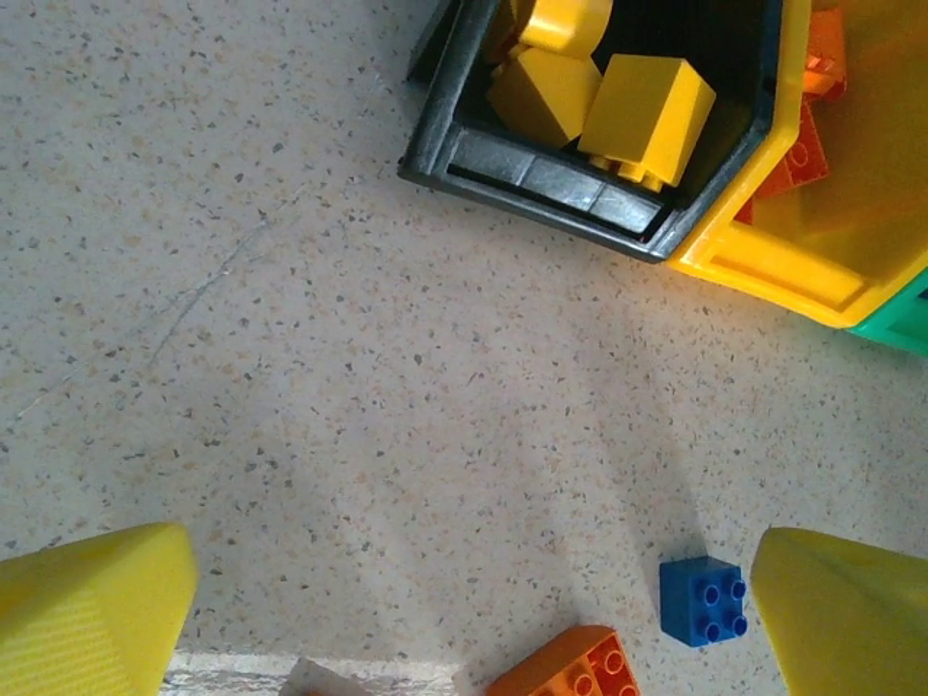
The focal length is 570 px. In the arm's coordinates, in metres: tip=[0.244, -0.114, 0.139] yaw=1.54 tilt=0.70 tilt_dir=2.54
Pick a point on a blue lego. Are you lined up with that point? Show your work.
Blue lego: at (703, 598)
Spot straight below the gripper: (329, 469)
Gap right in the image ≈ 0.163 m
Gap up in the image ≈ -0.061 m
Image right, in the arm's axes = (cos(yaw), sin(yaw)) = (cos(1.54), sin(1.54)) = (0.031, 1.000)
Image up, in the arm's axes = (-sin(yaw), cos(yaw)) = (-1.000, 0.031)
Move = gap right × image right + gap up × image up = 0.163 × (0.031, 1.000) + (-0.061) × (-1.000, 0.031) = (0.066, 0.161) m
Target = tip + move = (0.244, -0.114) + (0.066, 0.161) = (0.310, 0.047) m
Distance to move = √(0.066² + 0.161²) = 0.174 m
Lined up (within 0.02 m)? 0.174 ≥ 0.02, so no
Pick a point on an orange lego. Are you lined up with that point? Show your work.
Orange lego: at (573, 669)
Spot straight below the gripper: (329, 469)
Gap right in the image ≈ 0.095 m
Gap up in the image ≈ -0.080 m
Image right, in the arm's axes = (cos(yaw), sin(yaw)) = (cos(1.54), sin(1.54)) = (0.031, 1.000)
Image up, in the arm's axes = (-sin(yaw), cos(yaw)) = (-1.000, 0.031)
Move = gap right × image right + gap up × image up = 0.095 × (0.031, 1.000) + (-0.080) × (-1.000, 0.031) = (0.083, 0.093) m
Target = tip + move = (0.244, -0.114) + (0.083, 0.093) = (0.327, -0.021) m
Distance to move = √(0.083² + 0.093²) = 0.125 m
Lined up (within 0.02 m)? 0.125 ≥ 0.02, so no
